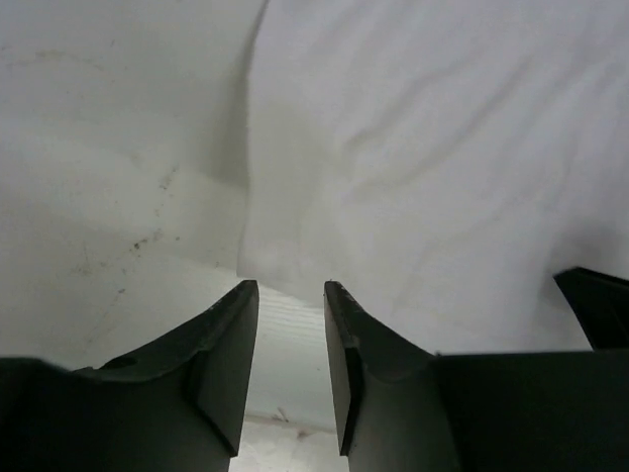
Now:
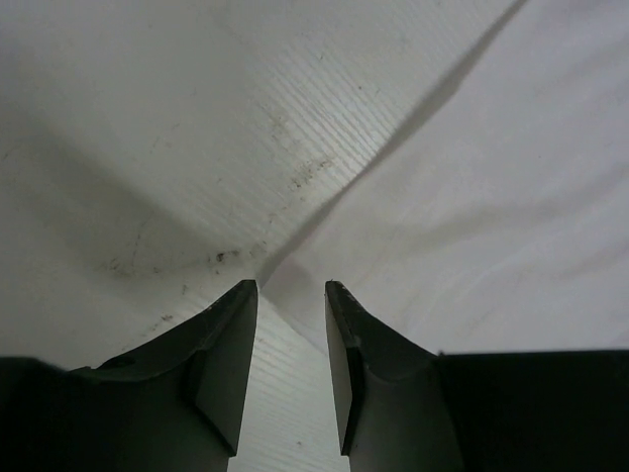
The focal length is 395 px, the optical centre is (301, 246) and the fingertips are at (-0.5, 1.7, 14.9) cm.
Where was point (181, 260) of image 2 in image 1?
[115, 253]
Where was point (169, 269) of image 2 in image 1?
[110, 262]
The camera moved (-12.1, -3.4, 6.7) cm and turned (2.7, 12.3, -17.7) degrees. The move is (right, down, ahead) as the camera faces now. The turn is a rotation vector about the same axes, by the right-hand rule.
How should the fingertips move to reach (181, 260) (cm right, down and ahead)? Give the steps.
Same point in image 1: (115, 253)
Lens distortion: small
Corrected for the turn = (115, 253) rotated by (-2.7, -12.3, 17.7) degrees = (5, 195)
Disparity in x = 5 - 181 = -176 px
Pixels from centre = 5 - 301 = -296 px
Depth = (focal length × move right - pixels from centre × move ahead) / disparity = (395 × (-12.1) - (-296) × 6.7) / (-176) = (-4779.5 - (-1983.2)) / (-176) = -2796.3 / (-176) = 15.9 cm
Right of the camera = (x - centre x) × depth / focal length = (181 - 301) × 15.9 / 395 = -4.8 cm
Down from the camera = (y - centre y) × depth / focal length = (260 - 246) × 15.9 / 395 = 0.6 cm
From the fingertips = (right, down, depth) - fingertips = (-4.8, 0.6, 15.9) - (-0.5, 1.7, 14.9) = (-4.3, -1.1, 1.0) cm
If I closed now, would that point be between the fingertips? maybe
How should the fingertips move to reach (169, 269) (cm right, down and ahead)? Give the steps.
Same point in image 1: (110, 262)
Lens distortion: small
Corrected for the turn = (110, 262) rotated by (-2.7, -12.3, 17.7) degrees = (-5, 202)
Disparity in x = -5 - 169 = -174 px
Pixels from centre = -5 - 301 = -306 px
Depth = (focal length × move right - pixels from centre × move ahead) / disparity = (395 × (-12.1) - (-306) × 6.7) / (-174) = (-4779.5 - (-2050.2)) / (-174) = -2729.3 / (-174) = 15.7 cm
Right of the camera = (x - centre x) × depth / focal length = (169 - 301) × 15.7 / 395 = -5.2 cm
Down from the camera = (y - centre y) × depth / focal length = (269 - 246) × 15.7 / 395 = 0.9 cm
From the fingertips = (right, down, depth) - fingertips = (-5.2, 0.9, 15.7) - (-0.5, 1.7, 14.9) = (-4.7, -0.8, 0.8) cm
If I closed now, would that point be between the fingertips? maybe
